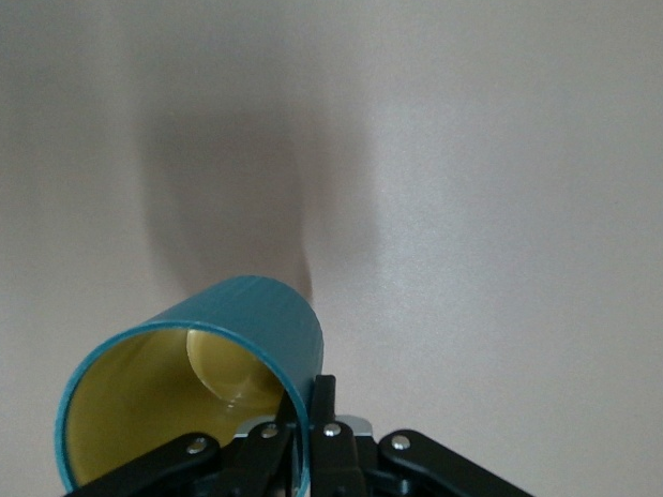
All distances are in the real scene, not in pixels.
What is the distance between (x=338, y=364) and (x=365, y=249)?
0.257 ft

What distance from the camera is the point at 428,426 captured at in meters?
0.277

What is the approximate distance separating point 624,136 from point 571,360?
142 mm

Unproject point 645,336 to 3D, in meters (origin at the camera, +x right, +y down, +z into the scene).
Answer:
(0.202, 0.057, 0.261)

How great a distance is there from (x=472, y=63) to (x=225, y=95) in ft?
0.473

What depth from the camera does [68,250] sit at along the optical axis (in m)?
0.261

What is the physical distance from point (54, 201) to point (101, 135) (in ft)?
0.170

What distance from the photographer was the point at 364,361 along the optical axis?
0.883 feet

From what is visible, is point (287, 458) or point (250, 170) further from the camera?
point (250, 170)

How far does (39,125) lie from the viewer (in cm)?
24.7

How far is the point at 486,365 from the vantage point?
267 millimetres

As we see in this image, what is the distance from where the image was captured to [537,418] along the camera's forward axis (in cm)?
27.3

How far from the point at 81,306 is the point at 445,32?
278mm

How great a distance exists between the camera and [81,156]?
0.820ft

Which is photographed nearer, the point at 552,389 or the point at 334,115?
the point at 334,115

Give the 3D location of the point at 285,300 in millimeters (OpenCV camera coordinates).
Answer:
(-21, 23, 187)

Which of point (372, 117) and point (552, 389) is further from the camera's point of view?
point (552, 389)

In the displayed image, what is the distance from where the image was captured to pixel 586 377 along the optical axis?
26.7 cm

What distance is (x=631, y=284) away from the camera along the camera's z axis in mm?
255

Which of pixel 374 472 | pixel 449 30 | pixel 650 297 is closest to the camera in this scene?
pixel 374 472

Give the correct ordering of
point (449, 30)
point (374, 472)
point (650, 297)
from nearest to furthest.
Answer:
point (374, 472) → point (449, 30) → point (650, 297)

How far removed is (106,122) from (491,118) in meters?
0.227

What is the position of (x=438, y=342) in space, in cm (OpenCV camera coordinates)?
(6.9, 6.0, 26.5)
